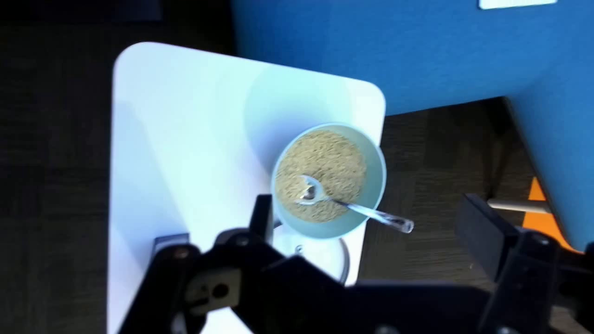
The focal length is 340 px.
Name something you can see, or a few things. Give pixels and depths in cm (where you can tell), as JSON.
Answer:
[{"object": "blue sofa", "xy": [417, 51], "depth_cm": 69.2}, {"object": "metal spoon", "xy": [384, 218]}, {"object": "glass lid", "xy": [325, 255]}, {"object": "white table", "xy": [185, 106], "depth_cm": 42.4}]

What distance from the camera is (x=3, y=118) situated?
89.4cm

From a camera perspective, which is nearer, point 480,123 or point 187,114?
point 187,114

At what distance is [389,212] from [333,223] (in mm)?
931

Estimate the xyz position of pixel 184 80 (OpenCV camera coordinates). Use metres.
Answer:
(-0.142, -0.107, 0.418)

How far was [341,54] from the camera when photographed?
25.05 inches

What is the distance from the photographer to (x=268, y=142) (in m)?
0.464

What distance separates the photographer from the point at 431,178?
1.353m

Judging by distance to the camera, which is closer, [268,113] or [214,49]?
[268,113]

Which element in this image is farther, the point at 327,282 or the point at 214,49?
the point at 214,49

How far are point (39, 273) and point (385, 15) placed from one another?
1.156 metres

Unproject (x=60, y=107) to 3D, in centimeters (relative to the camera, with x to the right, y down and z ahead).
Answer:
(-65.0, -16.4, 92.7)

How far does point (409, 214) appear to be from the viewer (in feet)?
4.448

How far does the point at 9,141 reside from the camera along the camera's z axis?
35.72 inches

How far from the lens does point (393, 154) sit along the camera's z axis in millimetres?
1268

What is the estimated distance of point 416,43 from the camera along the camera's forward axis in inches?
27.06

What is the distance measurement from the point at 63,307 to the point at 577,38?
1.589 m

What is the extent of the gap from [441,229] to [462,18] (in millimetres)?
953
